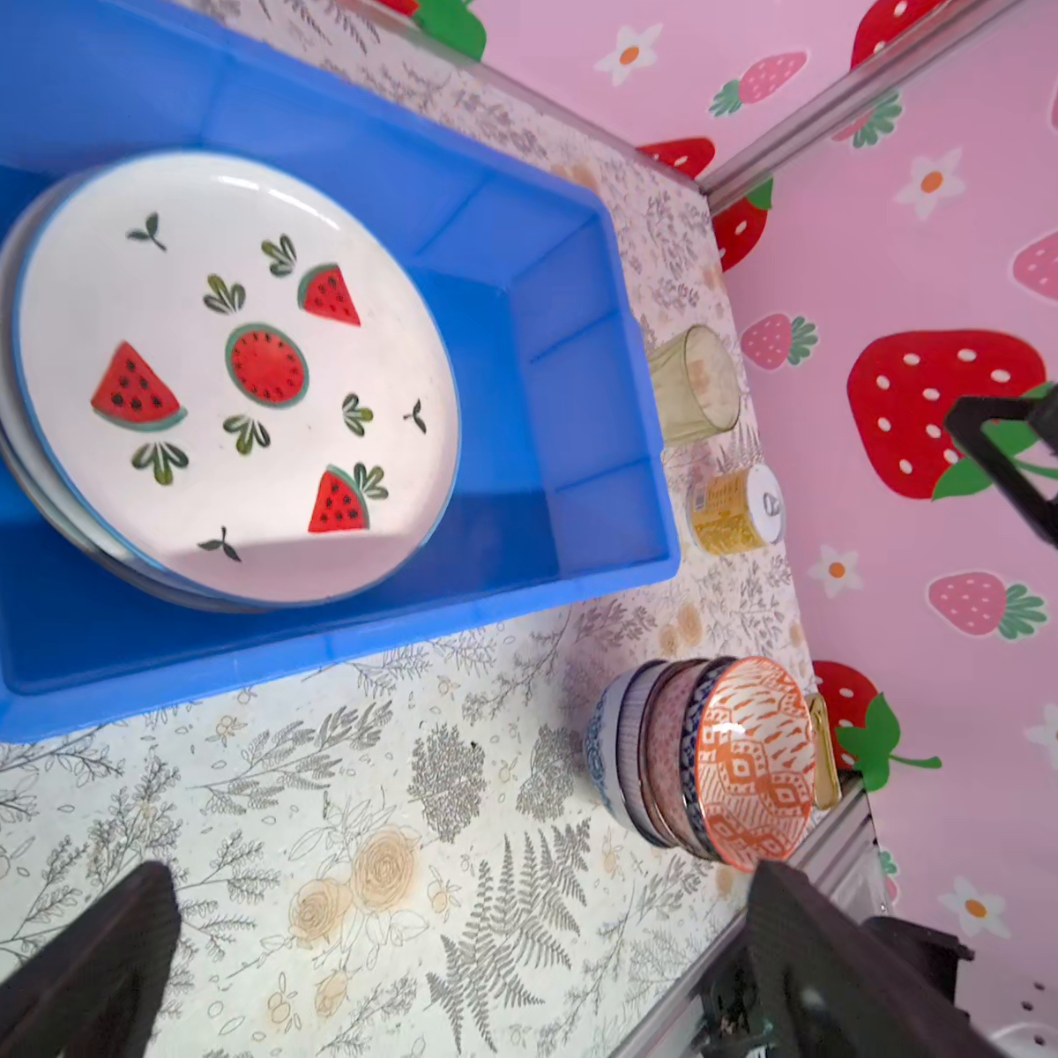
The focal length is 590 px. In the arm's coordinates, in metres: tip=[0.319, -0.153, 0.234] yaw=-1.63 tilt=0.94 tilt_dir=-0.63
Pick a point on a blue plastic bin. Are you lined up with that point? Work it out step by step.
Blue plastic bin: pixel (18, 90)
Where the gripper would land if lowered straight down: (160, 798)
Gap right in the image ≈ -0.095 m
Gap up in the image ≈ 0.253 m
Image right, in the arm's axes = (cos(yaw), sin(yaw)) = (cos(-1.63), sin(-1.63)) = (-0.059, -0.998)
Image up, in the arm's axes = (-sin(yaw), cos(yaw)) = (0.998, -0.059)
Move = gap right × image right + gap up × image up = -0.095 × (-0.059, -0.998) + 0.253 × (0.998, -0.059) = (0.258, 0.080) m
Target = tip + move = (0.319, -0.153) + (0.258, 0.080) = (0.577, -0.073) m
Distance to move = √(0.258² + 0.080²) = 0.270 m
Lined up (within 0.02 m)? 0.270 ≥ 0.02, so no
